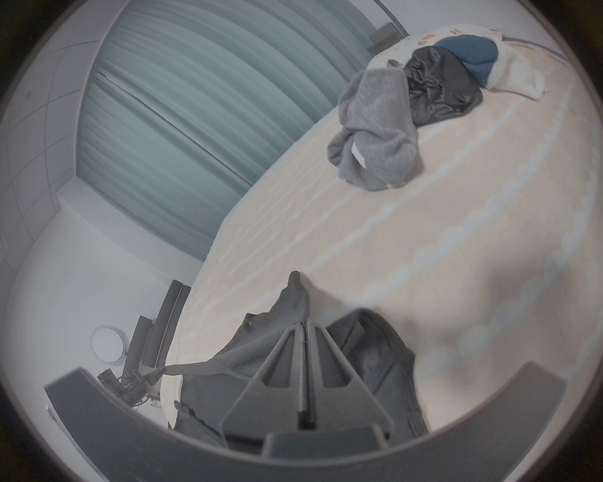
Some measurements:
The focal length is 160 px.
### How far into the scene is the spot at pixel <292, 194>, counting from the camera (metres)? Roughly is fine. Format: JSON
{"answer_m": 0.44}

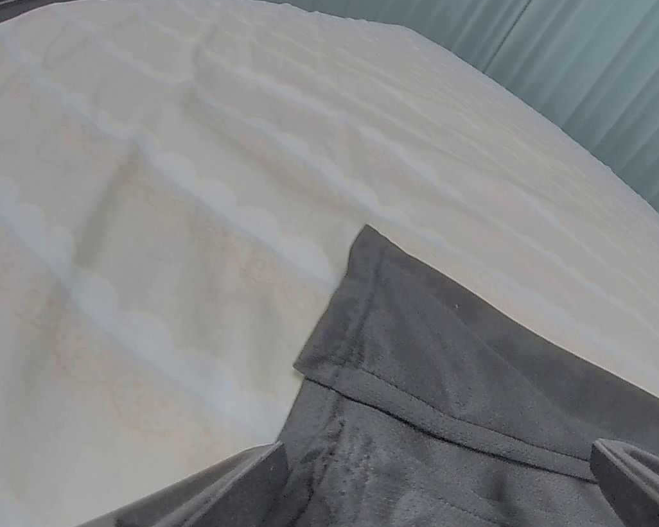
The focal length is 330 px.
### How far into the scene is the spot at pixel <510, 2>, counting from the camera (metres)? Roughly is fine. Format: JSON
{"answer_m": 1.00}

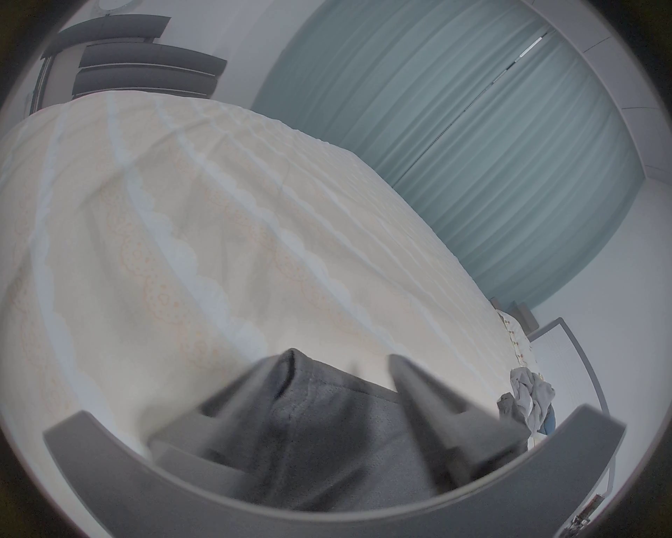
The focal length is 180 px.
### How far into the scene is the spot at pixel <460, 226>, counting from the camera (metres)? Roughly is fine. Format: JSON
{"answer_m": 1.12}

